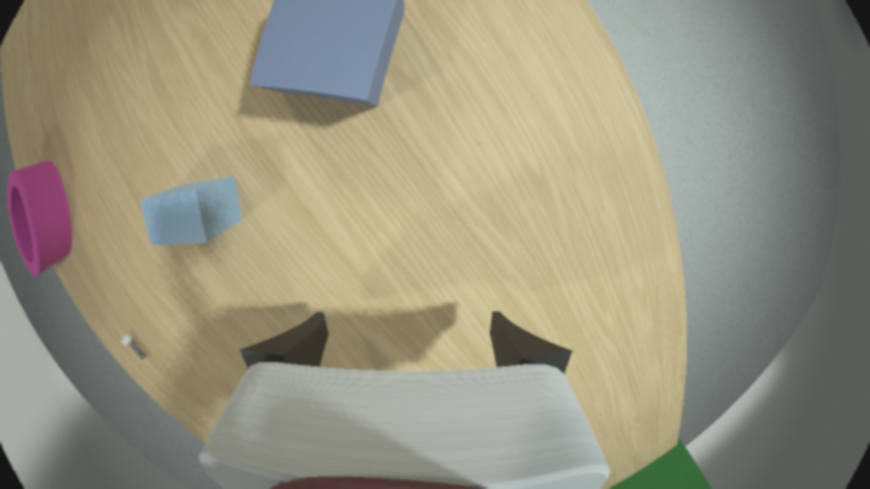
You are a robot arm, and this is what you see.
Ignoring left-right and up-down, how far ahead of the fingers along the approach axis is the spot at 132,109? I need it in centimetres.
1.5 centimetres
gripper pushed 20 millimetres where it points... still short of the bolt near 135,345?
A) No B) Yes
A
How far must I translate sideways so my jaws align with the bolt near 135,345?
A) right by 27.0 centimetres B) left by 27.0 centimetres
B
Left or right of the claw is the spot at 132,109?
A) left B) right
A
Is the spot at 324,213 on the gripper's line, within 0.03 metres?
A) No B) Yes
A
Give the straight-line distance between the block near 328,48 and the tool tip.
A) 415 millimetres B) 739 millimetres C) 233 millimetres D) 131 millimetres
D
